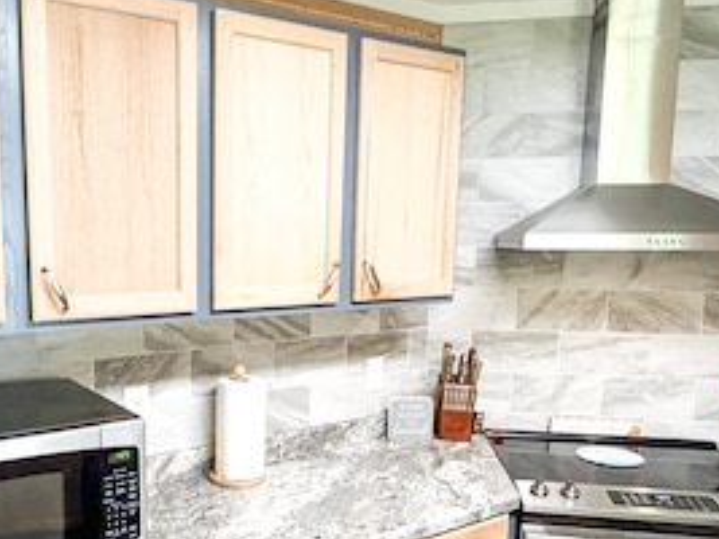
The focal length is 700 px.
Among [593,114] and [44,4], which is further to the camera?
[593,114]

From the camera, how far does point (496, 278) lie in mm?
2625

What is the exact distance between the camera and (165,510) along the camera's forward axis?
1.69 metres

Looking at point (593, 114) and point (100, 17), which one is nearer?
point (100, 17)

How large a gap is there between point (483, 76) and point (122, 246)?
1.55 metres

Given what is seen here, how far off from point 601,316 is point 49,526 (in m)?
2.02

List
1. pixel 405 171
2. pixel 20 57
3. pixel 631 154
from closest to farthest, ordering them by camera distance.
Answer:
1. pixel 20 57
2. pixel 405 171
3. pixel 631 154

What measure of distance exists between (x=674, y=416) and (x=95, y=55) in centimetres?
227

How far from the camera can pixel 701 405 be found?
8.78 feet

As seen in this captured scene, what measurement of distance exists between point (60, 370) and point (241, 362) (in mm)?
564

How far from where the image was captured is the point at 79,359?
1.72 m

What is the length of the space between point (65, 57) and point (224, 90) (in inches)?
15.0

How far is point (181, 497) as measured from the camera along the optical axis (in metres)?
1.78

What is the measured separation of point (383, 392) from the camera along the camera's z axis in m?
2.48

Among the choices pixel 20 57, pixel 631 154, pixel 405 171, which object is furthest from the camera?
pixel 631 154

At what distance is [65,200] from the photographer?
4.51ft

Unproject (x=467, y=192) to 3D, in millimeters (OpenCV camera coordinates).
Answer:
(341, -254, 2588)

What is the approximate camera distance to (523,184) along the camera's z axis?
8.54 ft

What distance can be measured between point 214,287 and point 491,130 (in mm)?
1320

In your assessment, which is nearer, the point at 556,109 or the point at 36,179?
the point at 36,179

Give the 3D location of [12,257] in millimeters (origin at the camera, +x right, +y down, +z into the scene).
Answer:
(-698, -25, 1298)

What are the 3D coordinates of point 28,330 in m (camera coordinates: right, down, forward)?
(-0.68, 0.12, 1.32)

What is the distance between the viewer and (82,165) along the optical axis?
4.59 feet
